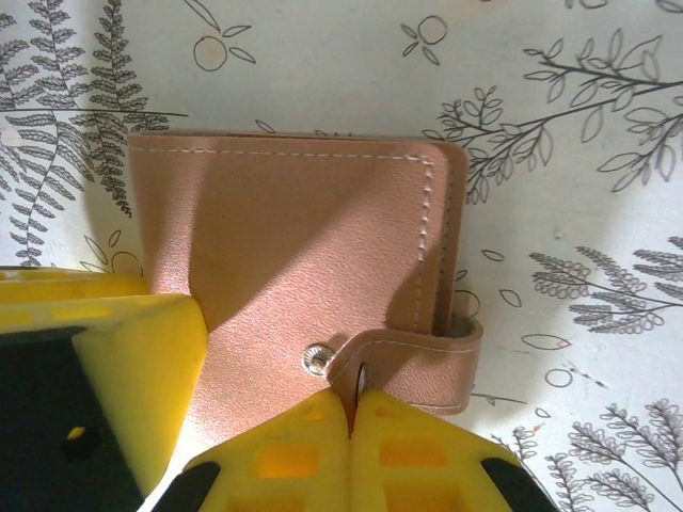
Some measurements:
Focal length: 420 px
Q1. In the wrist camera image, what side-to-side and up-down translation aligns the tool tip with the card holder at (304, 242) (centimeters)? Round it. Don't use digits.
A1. one centimetre to the left and four centimetres up

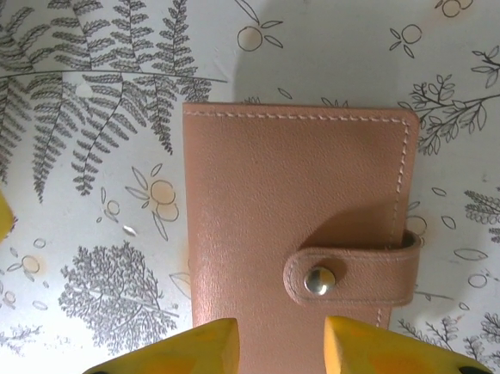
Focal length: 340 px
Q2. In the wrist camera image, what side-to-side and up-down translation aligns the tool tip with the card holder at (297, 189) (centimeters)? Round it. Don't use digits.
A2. zero centimetres to the right and three centimetres up

